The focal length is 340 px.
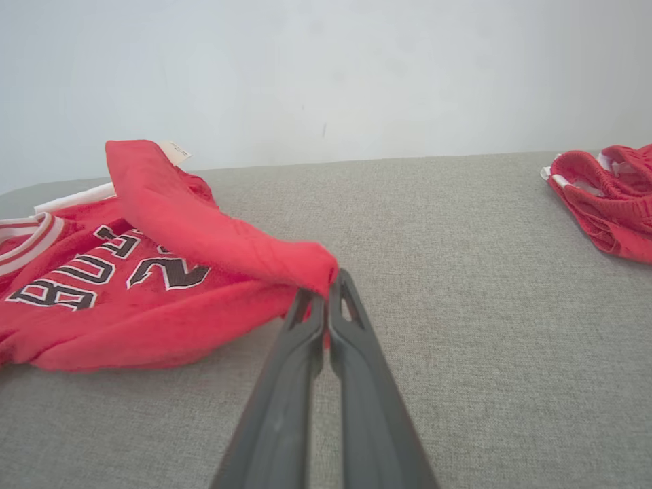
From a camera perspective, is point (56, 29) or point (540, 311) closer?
point (540, 311)

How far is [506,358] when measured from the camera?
168 millimetres

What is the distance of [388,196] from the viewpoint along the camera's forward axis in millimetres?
327

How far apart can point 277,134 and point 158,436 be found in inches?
21.52

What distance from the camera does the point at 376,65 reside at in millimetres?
532

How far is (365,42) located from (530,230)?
1.350ft

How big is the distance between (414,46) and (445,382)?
1.669 feet

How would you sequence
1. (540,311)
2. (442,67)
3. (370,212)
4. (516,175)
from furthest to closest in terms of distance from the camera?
(442,67)
(516,175)
(370,212)
(540,311)

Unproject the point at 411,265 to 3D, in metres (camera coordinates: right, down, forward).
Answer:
(0.062, 0.015, 0.236)

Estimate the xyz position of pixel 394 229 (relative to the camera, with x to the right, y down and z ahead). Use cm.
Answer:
(5.8, -1.2, 27.4)

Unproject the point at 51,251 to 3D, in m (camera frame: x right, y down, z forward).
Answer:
(-0.229, 0.006, 0.280)

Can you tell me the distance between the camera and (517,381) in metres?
0.158

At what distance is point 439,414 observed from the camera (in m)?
0.151

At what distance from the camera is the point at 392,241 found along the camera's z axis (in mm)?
262

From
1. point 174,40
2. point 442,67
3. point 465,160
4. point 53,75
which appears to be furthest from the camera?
point 53,75

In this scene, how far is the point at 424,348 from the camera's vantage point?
180 mm

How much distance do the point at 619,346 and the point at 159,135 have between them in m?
0.746

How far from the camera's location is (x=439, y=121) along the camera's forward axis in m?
0.552

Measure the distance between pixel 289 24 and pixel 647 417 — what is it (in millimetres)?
607

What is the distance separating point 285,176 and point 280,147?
0.239m

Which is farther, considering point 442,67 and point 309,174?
point 442,67

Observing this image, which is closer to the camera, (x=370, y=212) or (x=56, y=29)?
(x=370, y=212)

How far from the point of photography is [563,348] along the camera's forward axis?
169 millimetres
